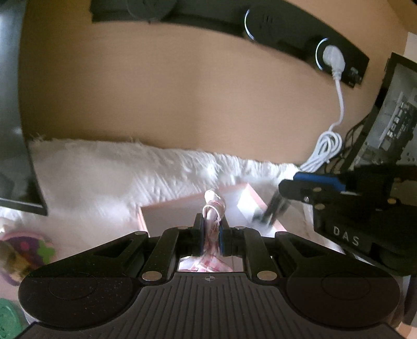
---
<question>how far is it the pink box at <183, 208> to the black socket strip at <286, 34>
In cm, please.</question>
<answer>~32.8 cm.</answer>
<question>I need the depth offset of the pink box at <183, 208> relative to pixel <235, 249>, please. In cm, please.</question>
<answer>~20.3 cm.</answer>
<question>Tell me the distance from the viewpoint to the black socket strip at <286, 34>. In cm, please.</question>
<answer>~22.5 cm.</answer>
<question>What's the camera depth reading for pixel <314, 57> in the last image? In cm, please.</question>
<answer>~25.0 cm.</answer>
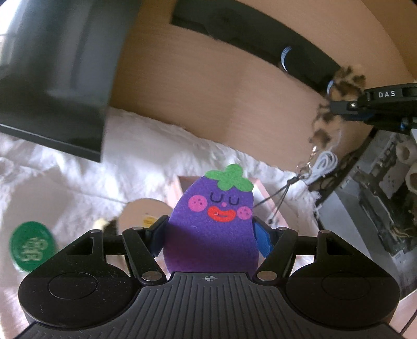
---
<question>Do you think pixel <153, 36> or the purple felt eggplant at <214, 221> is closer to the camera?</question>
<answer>The purple felt eggplant at <214, 221>.</answer>
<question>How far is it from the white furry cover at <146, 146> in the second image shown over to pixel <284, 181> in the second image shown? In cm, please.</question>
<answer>~37.5 cm.</answer>
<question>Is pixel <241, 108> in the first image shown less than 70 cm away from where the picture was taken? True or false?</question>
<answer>True.</answer>
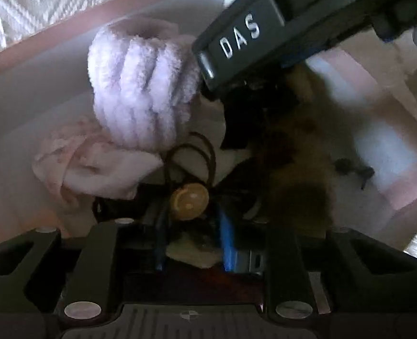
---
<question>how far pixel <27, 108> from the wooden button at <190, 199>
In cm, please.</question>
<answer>~13.4 cm.</answer>
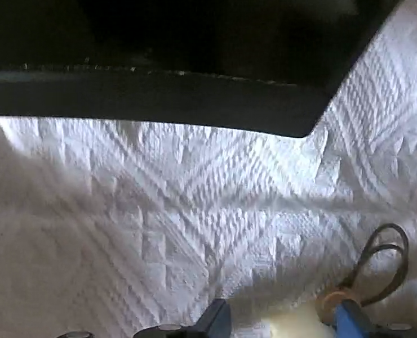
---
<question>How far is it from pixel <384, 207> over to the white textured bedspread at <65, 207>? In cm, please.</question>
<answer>~13.0 cm.</answer>
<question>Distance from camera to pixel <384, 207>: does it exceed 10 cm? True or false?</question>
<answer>True.</answer>
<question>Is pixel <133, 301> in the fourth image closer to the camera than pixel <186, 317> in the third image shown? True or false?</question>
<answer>False.</answer>
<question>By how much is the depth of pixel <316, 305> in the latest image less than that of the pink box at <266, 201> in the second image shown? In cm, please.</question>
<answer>25.7 cm.</answer>
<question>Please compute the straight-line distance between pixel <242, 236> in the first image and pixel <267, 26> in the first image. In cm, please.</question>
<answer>~28.9 cm.</answer>
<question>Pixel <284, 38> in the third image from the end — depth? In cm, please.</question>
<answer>~26.4 cm.</answer>
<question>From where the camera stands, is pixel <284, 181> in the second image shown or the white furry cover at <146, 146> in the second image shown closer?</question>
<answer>The white furry cover at <146, 146> in the second image shown.</answer>
